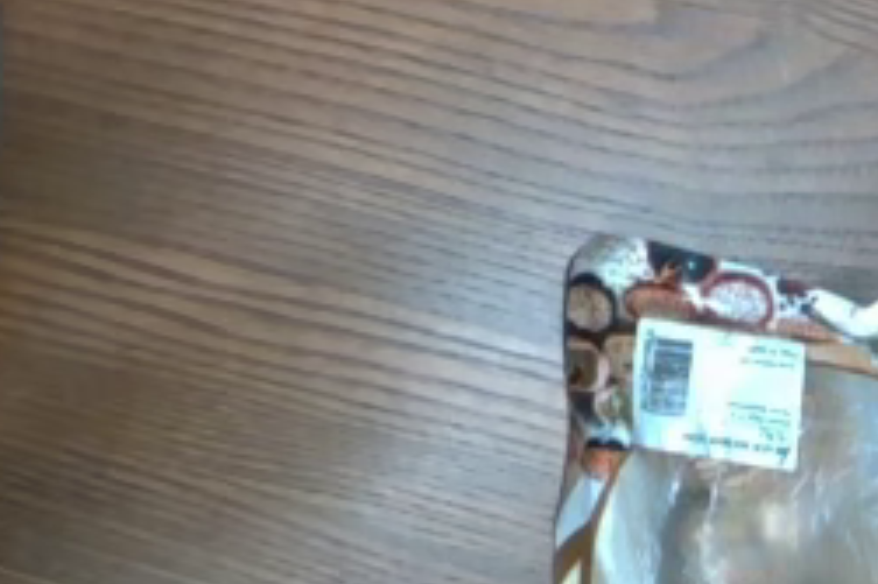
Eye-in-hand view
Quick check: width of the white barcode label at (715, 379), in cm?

4.8 centimeters

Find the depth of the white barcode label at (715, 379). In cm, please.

34.1 centimeters

